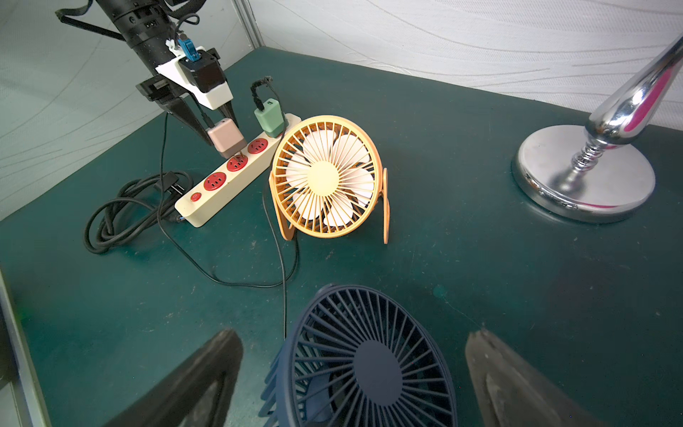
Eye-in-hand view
The z-distance from the camera to the surface at (623,347) is 226 mm.
The z-distance from the camera to the surface at (188,250) is 360 mm.
The z-distance from the camera to the surface at (467,85) is 490 mm.
The z-distance from the camera to the surface at (258,215) is 382 mm.
The z-distance from the camera to the surface at (282,191) is 300 mm.
